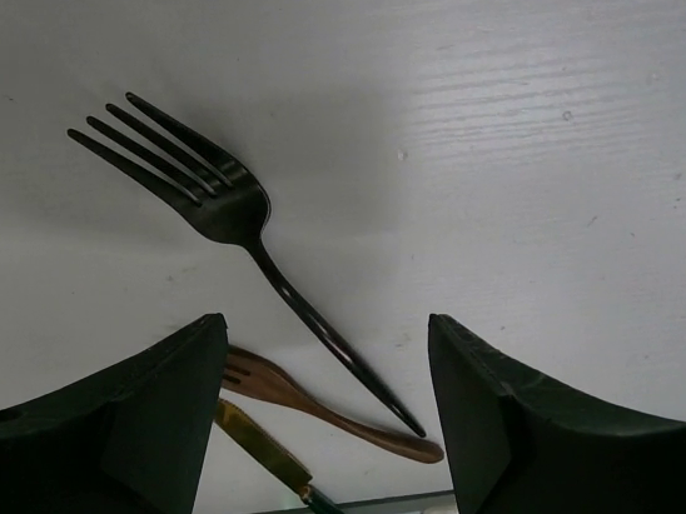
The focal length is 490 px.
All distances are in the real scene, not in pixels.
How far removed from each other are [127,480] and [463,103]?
0.395 ft

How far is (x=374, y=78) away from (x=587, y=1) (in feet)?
0.181

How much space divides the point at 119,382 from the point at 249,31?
0.086 meters

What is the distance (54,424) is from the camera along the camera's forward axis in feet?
0.223

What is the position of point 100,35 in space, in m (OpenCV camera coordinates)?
(-0.058, -0.053, 0.118)

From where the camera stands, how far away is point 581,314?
0.664ft

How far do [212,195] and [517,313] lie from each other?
0.129 m

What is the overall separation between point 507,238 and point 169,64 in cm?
11.9

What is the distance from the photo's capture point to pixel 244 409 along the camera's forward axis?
22.8 centimetres

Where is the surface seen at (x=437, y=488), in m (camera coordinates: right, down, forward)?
(0.060, 0.148, 0.308)

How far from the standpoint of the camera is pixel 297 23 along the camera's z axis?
11.9cm

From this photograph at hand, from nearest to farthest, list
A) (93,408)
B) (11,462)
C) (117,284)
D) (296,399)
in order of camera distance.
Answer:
(11,462)
(93,408)
(117,284)
(296,399)

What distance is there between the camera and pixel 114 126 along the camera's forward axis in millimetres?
133

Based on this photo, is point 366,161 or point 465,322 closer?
point 366,161

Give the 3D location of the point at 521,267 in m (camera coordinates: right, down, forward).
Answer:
(0.066, 0.004, 0.181)

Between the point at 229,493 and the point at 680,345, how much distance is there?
0.828ft

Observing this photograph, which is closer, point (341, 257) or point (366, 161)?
point (366, 161)

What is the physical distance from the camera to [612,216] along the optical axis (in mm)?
168

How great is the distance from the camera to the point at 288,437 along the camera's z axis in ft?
0.816

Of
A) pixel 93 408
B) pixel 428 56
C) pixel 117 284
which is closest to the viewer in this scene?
pixel 93 408

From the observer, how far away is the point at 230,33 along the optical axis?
0.120 metres

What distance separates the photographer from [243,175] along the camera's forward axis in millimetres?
143

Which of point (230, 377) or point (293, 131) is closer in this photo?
point (293, 131)
